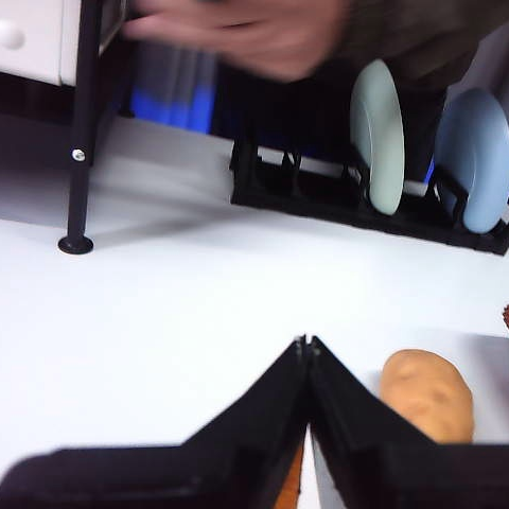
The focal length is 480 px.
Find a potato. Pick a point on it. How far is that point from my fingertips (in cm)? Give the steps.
Where the fingertips would meet: pixel (306, 352), depth: about 13.3 cm
Potato: pixel (422, 386), depth: about 32.0 cm
Ahead = object depth - fingertip depth = 32.0 - 13.3 = 18.7 cm
Right of the fingertips: about 7.7 cm
Down from the fingertips: about 6.0 cm
Distance = sqrt(ahead^2 + right^2 + down^2) = sqrt(18.7^2 + 7.7^2 + 6.0^2) = 21.1 cm
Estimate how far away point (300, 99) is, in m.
0.739
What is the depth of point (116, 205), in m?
0.503
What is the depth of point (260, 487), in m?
0.071
